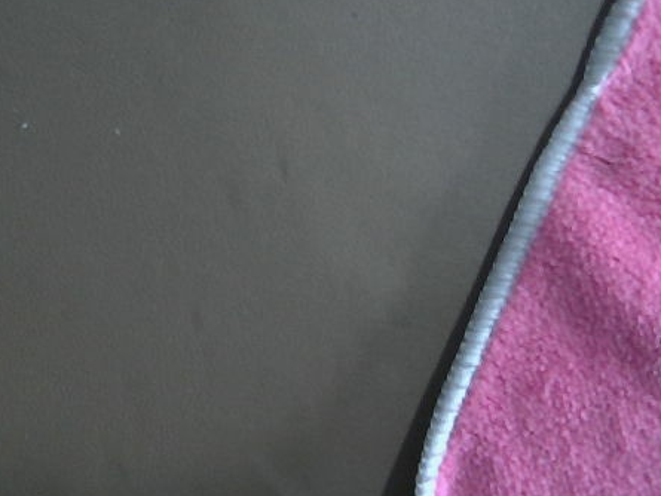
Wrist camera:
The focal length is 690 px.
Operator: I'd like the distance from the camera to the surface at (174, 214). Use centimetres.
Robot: 16.1
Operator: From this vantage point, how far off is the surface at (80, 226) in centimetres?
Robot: 16.0
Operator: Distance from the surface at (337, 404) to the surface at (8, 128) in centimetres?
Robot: 9.9
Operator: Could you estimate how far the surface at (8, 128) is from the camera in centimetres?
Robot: 15.8
